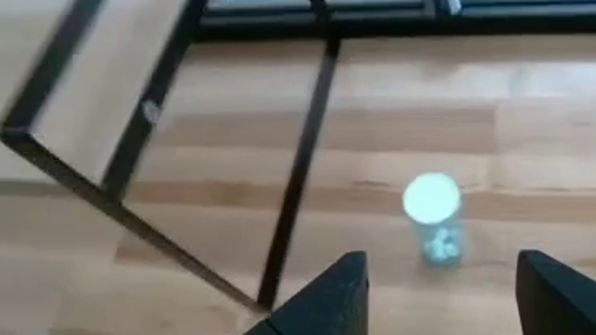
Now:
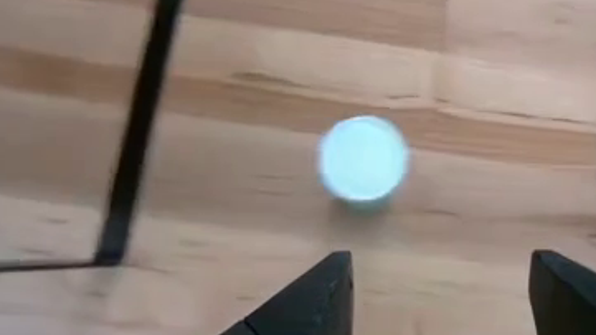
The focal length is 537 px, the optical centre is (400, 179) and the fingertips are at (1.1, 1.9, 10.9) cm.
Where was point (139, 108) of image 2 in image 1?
[286, 209]
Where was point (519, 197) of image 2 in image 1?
[563, 247]
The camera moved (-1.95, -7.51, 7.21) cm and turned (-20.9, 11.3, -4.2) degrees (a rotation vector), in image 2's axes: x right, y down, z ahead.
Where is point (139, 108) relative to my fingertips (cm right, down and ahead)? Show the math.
In image 1: (286, 209)
Lens distortion: small
Without the rotation = (286, 209) rotated by (20.9, -11.3, 4.2) degrees = (164, -12)
Shift in y = -12 - 108 = -120 px
Pixels from centre = -12 - 179 = -191 px
Depth = (focal length · move down - pixels from centre · move ahead) / shift = (537 · (-7.51) - (-191) · 7.21) / (-120) = (-4032.87 - (-1377.11)) / (-120) = -2655.76 / (-120) = 22.1 cm
Right of the camera = (x - centre x) · depth / focal length = (139 - 400) · 22.1 / 537 = -10.7 cm
Down from the camera = (y - centre y) · depth / focal length = (108 - 179) · 22.1 / 537 = -2.9 cm
From the fingertips = (right, down, depth) - fingertips = (-10.7, -2.9, 22.1) - (1.1, 1.9, 10.9) = (-11.8, -4.8, 11.2) cm
Between the fingers? no
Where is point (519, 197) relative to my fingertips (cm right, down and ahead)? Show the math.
In image 1: (563, 247)
Lens distortion: small
Without the rotation = (563, 247) rotated by (20.9, -11.3, 4.2) degrees = (455, 57)
Shift in y = 57 - 197 = -140 px
Pixels from centre = 57 - 179 = -122 px
Depth = (focal length · move down - pixels from centre · move ahead) / shift = (537 · (-7.51) - (-122) · 7.21) / (-140) = (-4032.87 - (-879.62)) / (-140) = -3153.25 / (-140) = 22.5 cm
Right of the camera = (x - centre x) · depth / focal length = (519 - 400) · 22.5 / 537 = 5.0 cm
Down from the camera = (y - centre y) · depth / focal length = (197 - 179) · 22.5 / 537 = 0.8 cm
From the fingertips = (right, down, depth) - fingertips = (5.0, 0.8, 22.5) - (1.1, 1.9, 10.9) = (3.9, -1.1, 11.6) cm
Between the fingers? no
